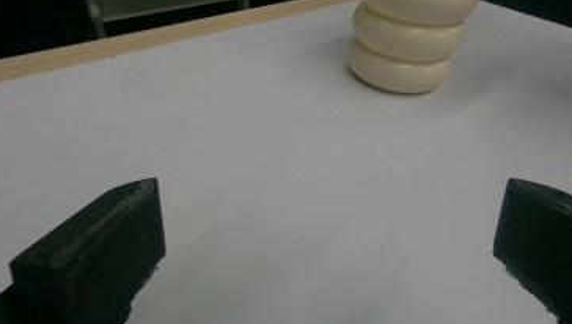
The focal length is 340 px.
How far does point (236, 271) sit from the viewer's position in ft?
0.584

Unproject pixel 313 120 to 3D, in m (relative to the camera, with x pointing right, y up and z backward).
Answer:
(0.023, 0.035, -0.284)

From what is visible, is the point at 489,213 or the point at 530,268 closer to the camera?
the point at 530,268

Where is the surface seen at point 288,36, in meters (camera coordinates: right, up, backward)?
(0.003, 0.148, -0.408)

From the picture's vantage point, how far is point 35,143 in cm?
24.0

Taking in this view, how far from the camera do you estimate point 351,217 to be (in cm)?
20.9

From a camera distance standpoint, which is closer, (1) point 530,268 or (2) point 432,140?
(1) point 530,268

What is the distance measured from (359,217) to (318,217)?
0.026 m

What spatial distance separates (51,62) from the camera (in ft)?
1.217

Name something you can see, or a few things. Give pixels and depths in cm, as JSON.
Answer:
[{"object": "cream holder", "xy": [417, 38], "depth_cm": 28.3}]

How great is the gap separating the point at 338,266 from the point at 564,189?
0.191 metres

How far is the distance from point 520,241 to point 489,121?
267 millimetres

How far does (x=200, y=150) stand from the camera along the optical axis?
0.247 metres

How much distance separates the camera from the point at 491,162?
259 millimetres

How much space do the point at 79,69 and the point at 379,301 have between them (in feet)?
1.040

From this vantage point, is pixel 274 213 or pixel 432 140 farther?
pixel 432 140

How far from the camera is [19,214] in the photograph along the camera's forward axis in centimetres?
19.6

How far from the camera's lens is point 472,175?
0.247 meters
